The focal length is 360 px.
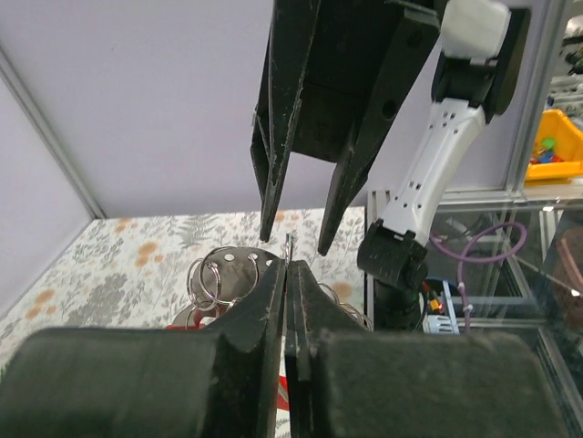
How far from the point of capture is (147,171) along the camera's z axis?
0.875 metres

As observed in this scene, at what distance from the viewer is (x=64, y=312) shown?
0.680 m

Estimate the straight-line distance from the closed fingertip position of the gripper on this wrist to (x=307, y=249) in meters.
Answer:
0.554

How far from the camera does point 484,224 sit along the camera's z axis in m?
0.705

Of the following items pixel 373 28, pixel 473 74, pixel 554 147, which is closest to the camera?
pixel 373 28

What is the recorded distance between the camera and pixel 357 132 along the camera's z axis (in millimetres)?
183

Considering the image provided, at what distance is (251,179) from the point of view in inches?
33.26

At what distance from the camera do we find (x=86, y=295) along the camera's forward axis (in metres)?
0.710

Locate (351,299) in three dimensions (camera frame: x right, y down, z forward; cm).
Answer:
(9.5, 12.6, 58.8)

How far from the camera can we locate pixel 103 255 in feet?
2.648

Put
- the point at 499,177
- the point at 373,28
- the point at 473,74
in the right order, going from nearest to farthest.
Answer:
the point at 373,28 < the point at 473,74 < the point at 499,177

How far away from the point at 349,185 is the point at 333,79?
0.061 metres

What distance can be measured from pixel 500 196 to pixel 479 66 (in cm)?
37.0

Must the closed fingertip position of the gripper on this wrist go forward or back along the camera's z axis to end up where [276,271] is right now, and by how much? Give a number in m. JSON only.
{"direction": "back", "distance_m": 0.025}

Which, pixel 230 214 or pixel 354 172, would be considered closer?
pixel 354 172

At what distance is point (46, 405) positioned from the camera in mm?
29

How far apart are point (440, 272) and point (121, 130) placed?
29.28 inches

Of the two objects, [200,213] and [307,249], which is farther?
[200,213]

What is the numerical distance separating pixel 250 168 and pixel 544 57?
0.590 metres

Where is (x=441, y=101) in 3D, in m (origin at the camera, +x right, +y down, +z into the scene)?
(0.198, -0.163, 0.471)

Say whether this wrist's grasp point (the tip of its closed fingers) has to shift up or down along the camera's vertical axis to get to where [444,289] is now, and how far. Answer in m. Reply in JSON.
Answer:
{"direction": "down", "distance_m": 0.088}

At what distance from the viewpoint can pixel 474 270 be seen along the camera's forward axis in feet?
1.963

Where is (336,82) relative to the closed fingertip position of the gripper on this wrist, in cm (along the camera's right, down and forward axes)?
(2.7, -9.6, 4.5)

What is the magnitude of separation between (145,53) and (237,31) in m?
0.196

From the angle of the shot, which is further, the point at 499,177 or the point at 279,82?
the point at 499,177

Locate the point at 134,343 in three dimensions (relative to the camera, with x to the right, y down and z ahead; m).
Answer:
(-0.015, 0.011, 0.033)

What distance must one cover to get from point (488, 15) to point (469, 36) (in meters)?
0.033
